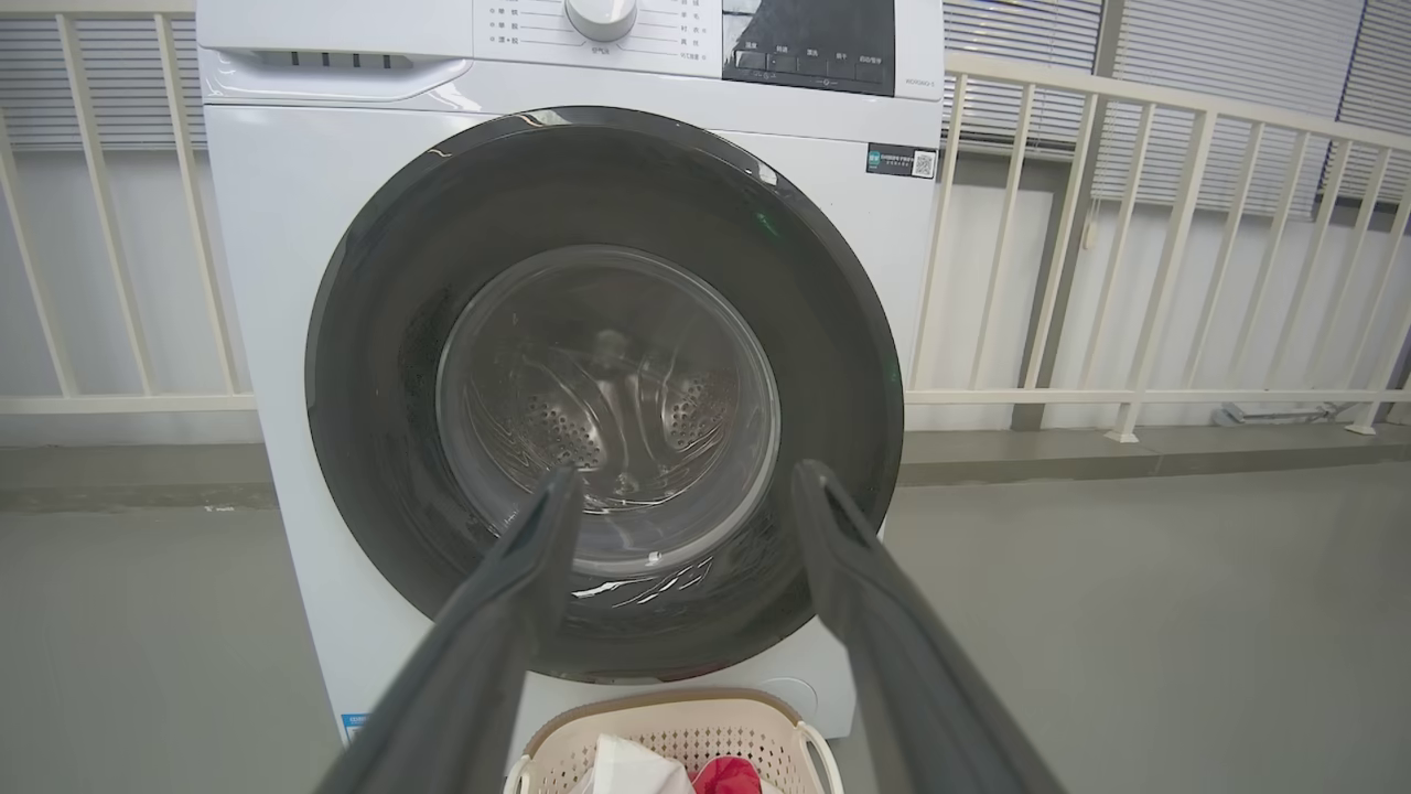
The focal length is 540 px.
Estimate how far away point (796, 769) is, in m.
0.56
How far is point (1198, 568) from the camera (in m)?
1.14
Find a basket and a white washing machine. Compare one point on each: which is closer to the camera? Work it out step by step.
Basket: at (698, 726), depth ≈ 61.0 cm
White washing machine: at (575, 202), depth ≈ 41.7 cm
Depths: 41.7 < 61.0
Answer: white washing machine
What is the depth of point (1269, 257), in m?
1.64
